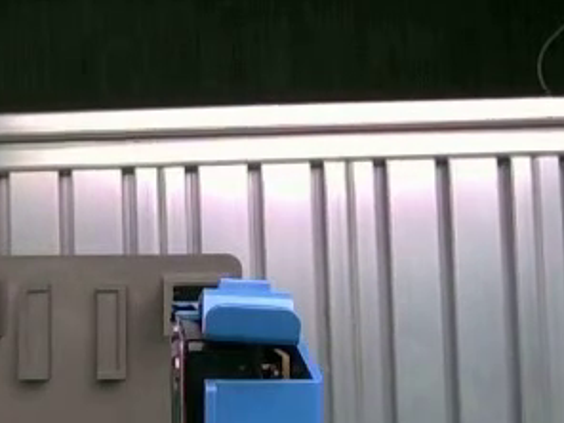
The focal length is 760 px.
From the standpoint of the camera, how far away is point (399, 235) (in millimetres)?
489

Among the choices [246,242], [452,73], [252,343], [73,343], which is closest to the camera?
[252,343]

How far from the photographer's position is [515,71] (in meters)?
1.360

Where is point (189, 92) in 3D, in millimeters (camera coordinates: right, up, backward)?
(-159, 202, -1284)

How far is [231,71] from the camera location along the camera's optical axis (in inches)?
51.05

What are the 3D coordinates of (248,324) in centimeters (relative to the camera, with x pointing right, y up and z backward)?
(-0.6, -2.0, -13.3)

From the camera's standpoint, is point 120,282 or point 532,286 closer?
point 120,282

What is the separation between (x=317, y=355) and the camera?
1.558 ft

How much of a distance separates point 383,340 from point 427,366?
0.106 ft

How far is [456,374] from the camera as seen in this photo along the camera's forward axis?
48.6 cm

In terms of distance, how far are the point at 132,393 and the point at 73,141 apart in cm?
16.1

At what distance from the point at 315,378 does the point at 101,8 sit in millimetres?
1251

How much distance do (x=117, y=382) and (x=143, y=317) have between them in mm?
43

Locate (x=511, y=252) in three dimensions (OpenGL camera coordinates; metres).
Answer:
(0.144, -0.027, -0.497)

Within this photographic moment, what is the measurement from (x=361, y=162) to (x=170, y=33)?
87.9cm

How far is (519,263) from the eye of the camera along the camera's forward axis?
1.632ft

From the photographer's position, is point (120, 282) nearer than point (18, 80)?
Yes

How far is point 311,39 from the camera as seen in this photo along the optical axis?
51.96 inches

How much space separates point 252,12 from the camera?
131.1cm

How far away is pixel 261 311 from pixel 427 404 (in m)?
0.375

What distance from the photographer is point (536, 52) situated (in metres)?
1.367

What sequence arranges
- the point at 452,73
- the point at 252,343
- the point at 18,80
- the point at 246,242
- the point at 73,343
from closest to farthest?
the point at 252,343 < the point at 73,343 < the point at 246,242 < the point at 18,80 < the point at 452,73

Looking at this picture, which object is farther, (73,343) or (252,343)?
(73,343)
